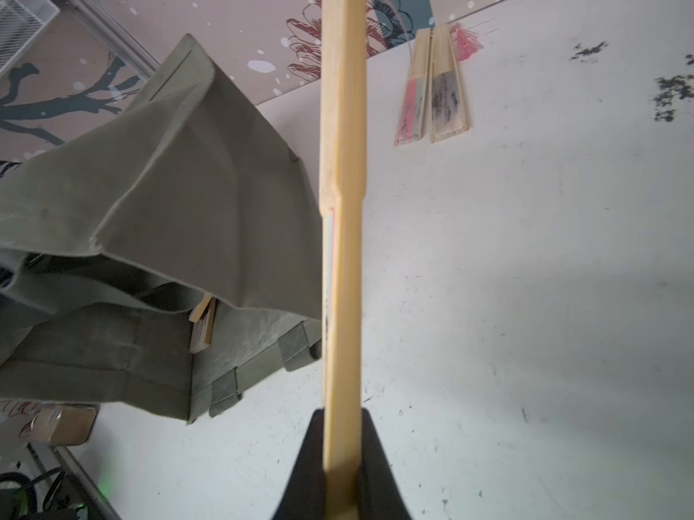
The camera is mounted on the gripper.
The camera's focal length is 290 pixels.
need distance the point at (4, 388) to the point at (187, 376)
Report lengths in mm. 171 millimeters
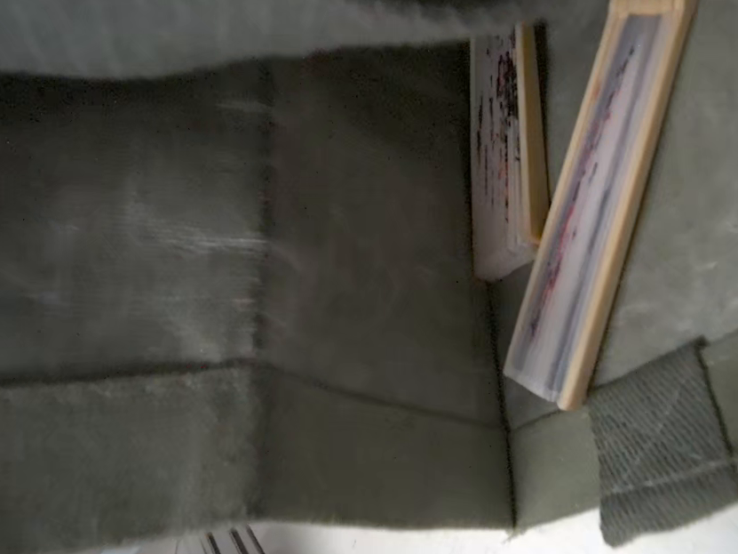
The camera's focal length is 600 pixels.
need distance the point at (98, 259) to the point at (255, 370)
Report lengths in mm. 36 millimeters
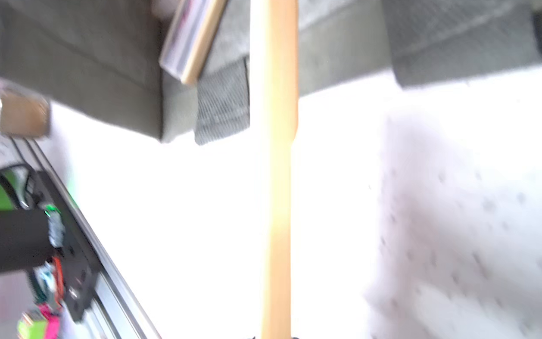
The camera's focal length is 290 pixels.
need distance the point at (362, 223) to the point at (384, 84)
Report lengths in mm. 53 millimeters
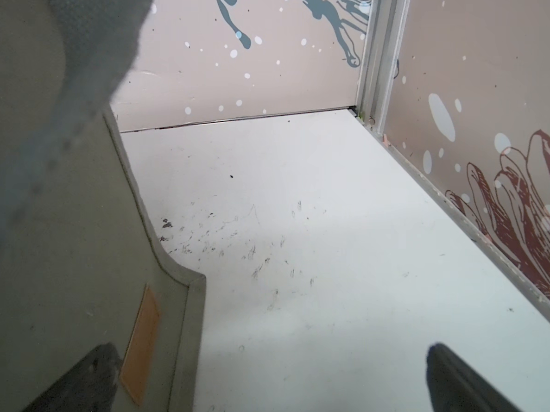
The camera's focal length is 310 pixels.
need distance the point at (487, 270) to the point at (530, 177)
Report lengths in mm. 95 millimeters
